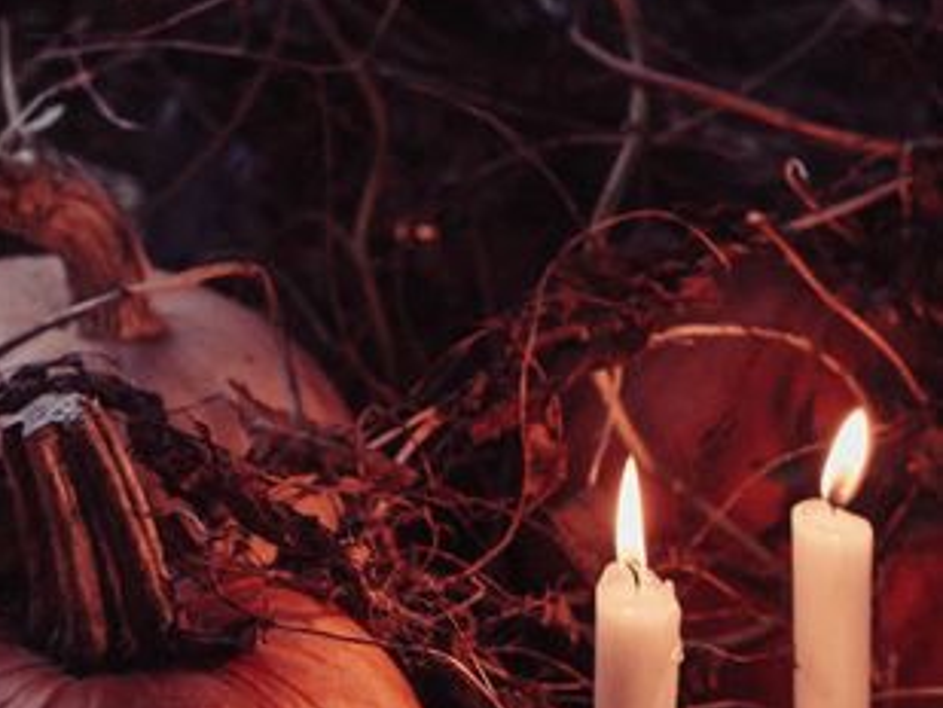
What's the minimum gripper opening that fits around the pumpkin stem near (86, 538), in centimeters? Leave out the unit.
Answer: 3.3
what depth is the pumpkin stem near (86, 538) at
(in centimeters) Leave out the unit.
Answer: 96.0
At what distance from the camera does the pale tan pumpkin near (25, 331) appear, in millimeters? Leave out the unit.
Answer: 1098
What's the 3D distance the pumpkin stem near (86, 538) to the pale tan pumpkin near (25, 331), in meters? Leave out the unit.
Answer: 0.157
